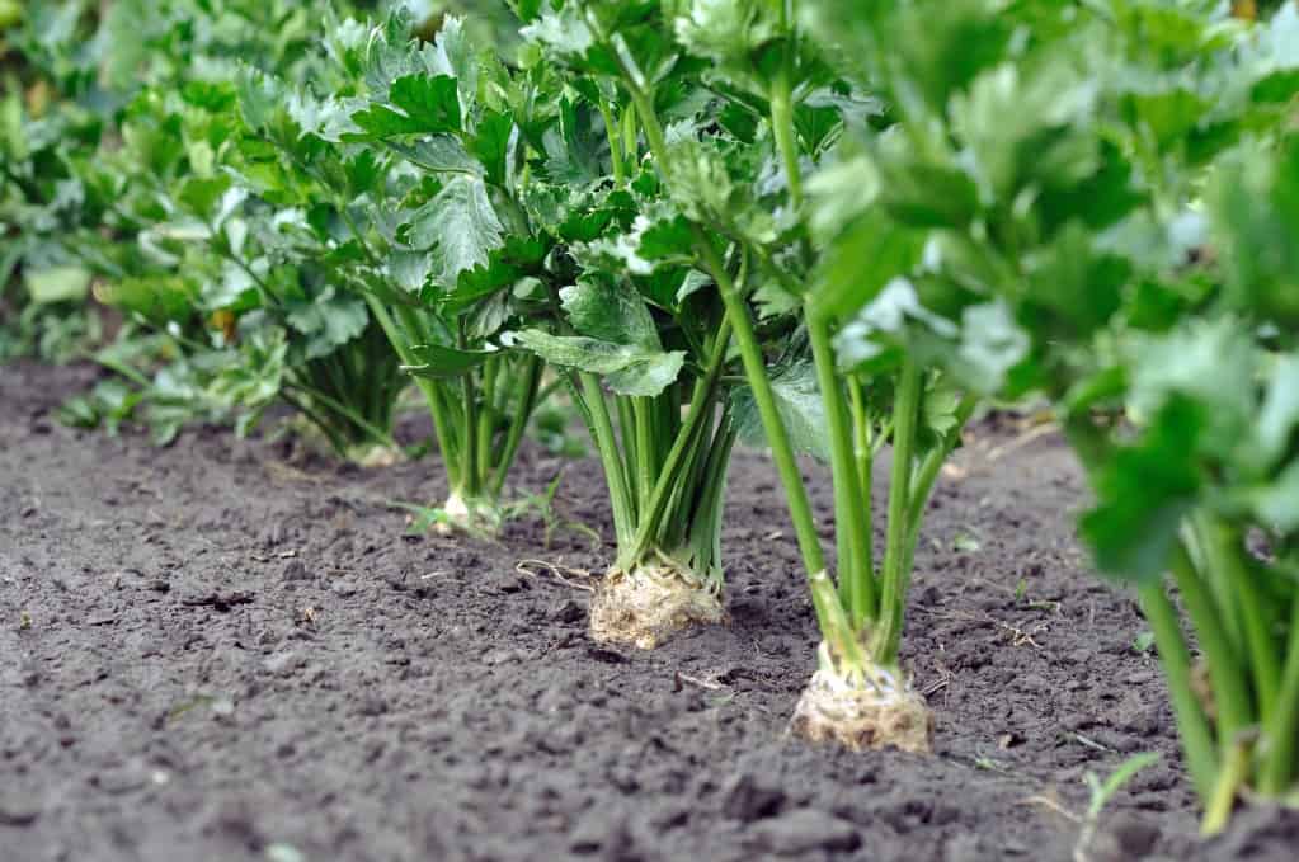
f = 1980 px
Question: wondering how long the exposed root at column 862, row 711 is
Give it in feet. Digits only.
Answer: 0.3

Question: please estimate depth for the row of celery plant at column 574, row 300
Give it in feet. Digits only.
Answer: 4.5

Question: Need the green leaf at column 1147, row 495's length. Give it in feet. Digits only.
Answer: 0.3

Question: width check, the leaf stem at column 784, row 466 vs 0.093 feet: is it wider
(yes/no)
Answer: No.

